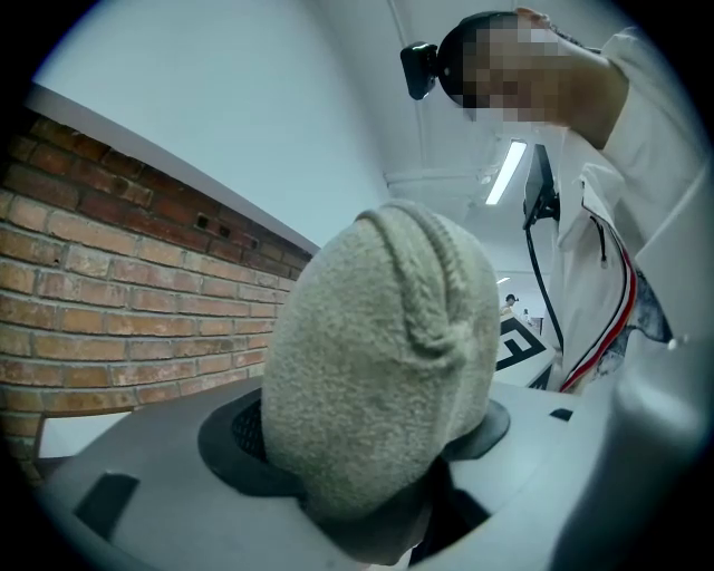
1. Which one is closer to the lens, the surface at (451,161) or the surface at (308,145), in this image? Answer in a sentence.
In this photo, of the surface at (451,161) and the surface at (308,145), the one closer to the camera is the surface at (308,145).
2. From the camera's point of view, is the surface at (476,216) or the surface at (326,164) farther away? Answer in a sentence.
As for the surface at (326,164) and the surface at (476,216), the farther away is the surface at (476,216).
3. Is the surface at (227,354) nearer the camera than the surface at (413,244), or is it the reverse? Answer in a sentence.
Depth-wise, of the surface at (227,354) and the surface at (413,244), the nearer is the surface at (413,244).
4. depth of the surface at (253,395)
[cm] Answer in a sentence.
Measured from the camera, the surface at (253,395) is 6.8 centimetres away.
